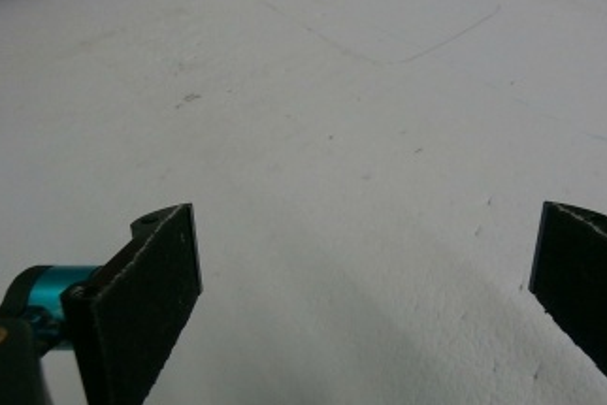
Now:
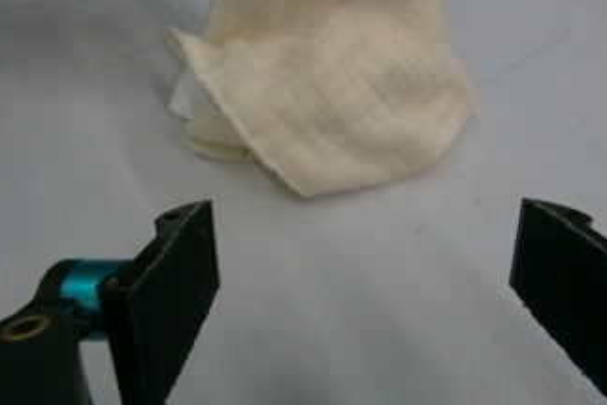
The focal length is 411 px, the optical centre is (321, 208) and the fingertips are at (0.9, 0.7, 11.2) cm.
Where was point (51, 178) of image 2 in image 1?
[19, 168]
